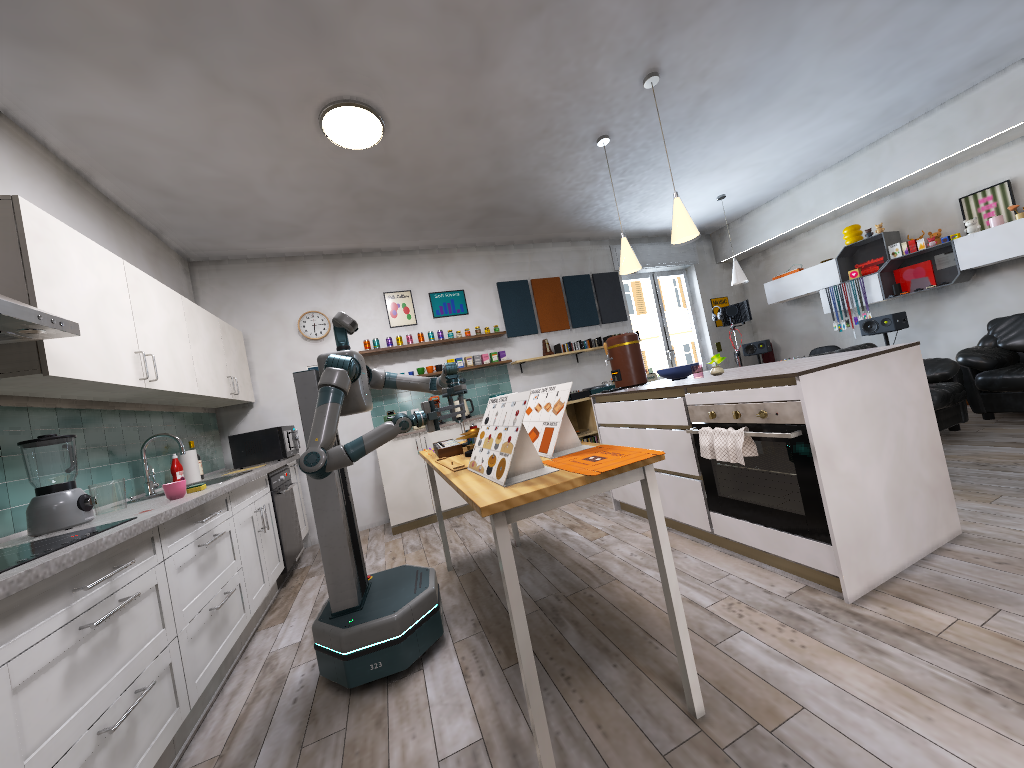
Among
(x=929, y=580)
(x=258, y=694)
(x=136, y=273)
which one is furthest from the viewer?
(x=136, y=273)

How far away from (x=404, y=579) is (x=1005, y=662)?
218.5 cm

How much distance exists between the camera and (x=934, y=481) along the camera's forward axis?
172.4 centimetres

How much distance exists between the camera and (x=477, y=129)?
8.325ft

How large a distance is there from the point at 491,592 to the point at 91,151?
3.404 metres

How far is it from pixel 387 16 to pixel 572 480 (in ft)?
7.297

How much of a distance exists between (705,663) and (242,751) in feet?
5.620

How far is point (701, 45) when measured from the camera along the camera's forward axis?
2219 mm

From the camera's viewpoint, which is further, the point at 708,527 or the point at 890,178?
the point at 890,178

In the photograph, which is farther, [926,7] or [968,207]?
[968,207]

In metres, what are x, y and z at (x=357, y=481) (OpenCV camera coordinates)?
(-1.603, 1.012, 3.807)

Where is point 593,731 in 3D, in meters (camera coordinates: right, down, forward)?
(0.255, 1.088, 1.149)

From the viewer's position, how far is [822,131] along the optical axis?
11.335 feet

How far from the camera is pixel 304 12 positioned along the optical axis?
1623 millimetres

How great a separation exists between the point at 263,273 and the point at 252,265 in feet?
0.394

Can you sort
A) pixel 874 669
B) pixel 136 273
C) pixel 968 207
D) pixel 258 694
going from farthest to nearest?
1. pixel 968 207
2. pixel 136 273
3. pixel 258 694
4. pixel 874 669

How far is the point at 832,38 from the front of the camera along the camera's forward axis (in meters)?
2.368

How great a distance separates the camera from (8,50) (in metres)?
1.544

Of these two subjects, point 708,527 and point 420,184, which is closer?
point 708,527

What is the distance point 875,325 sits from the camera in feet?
12.997

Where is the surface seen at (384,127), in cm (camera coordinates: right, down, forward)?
(-81.0, -163.0, 233.1)

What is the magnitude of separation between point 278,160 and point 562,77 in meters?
1.921

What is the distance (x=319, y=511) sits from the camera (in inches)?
65.33
